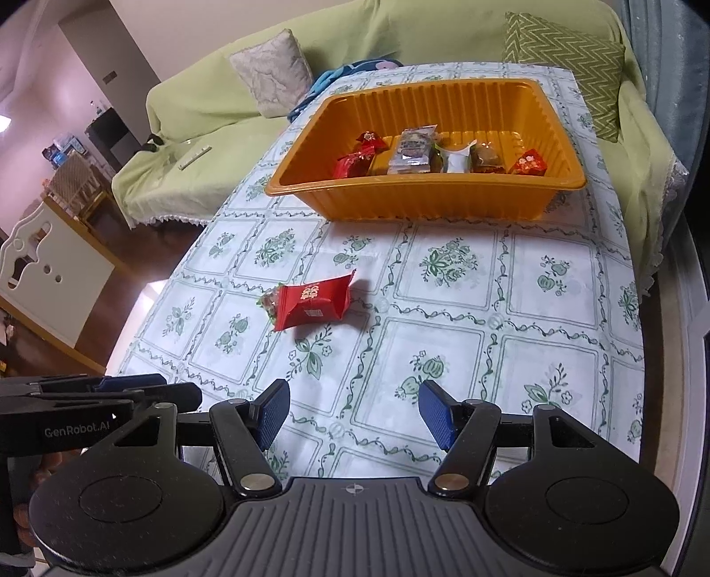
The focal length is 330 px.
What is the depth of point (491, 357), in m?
0.210
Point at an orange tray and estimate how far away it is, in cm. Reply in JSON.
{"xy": [511, 115], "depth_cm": 31.8}
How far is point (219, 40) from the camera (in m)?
1.368
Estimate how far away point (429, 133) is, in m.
0.336
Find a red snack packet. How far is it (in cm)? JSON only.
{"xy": [324, 301], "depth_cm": 24.5}
